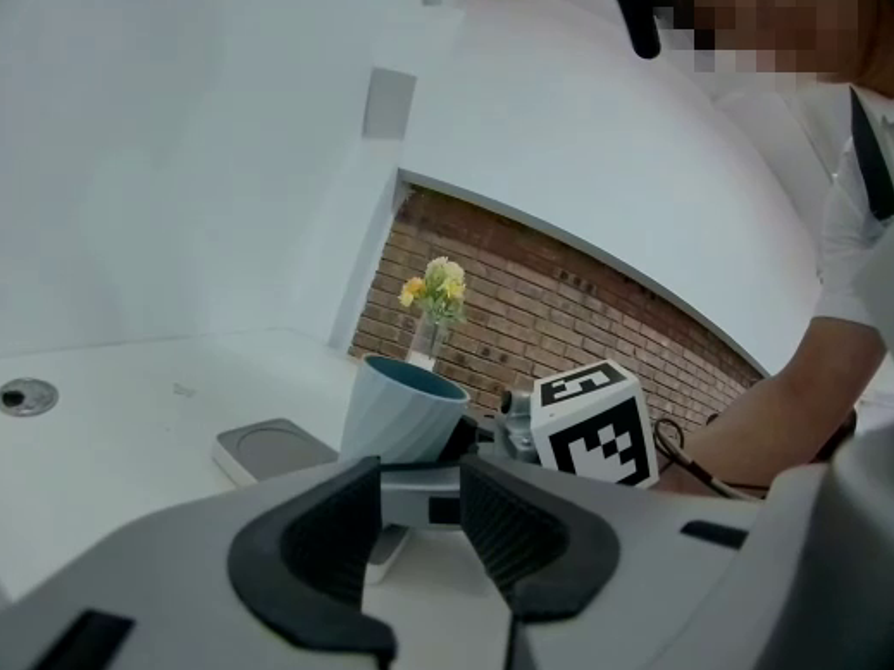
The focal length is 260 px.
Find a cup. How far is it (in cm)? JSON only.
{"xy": [400, 412], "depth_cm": 14.3}
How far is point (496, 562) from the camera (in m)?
0.073
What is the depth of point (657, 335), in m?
0.990
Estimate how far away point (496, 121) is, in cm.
77.2
